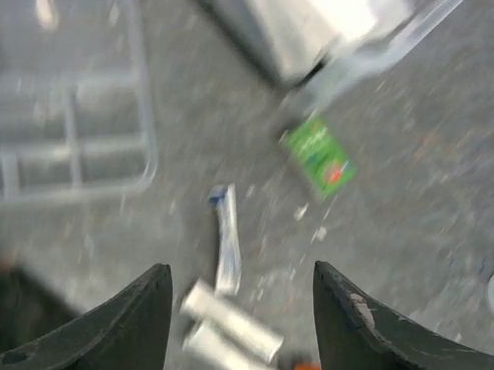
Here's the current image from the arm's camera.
> What width must the gripper clear to close on the green carton near (320, 157), in cm?
3.8 cm
> Let me know the length of the green carton near (320, 157). [cm]
5.9 cm
> Checking: how far is the white roll near (206, 307) from my camera right now, in cm?
33.3 cm
